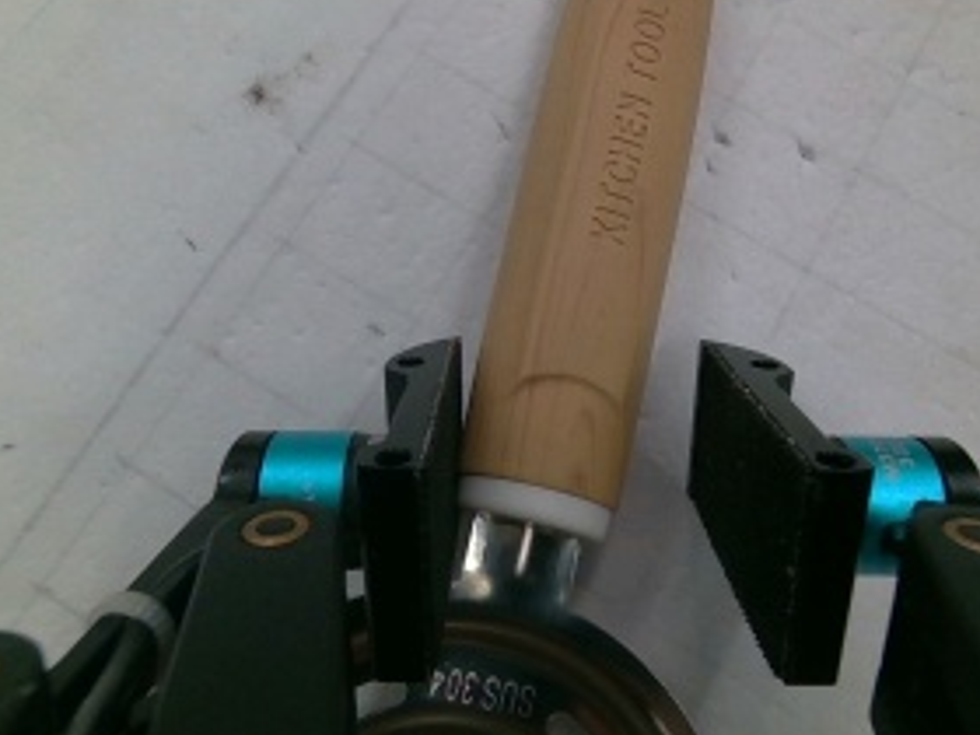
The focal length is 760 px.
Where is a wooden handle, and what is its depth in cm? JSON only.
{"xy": [582, 274], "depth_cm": 8.5}
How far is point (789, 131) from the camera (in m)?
0.12
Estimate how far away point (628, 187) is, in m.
0.09
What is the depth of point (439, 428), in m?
0.07
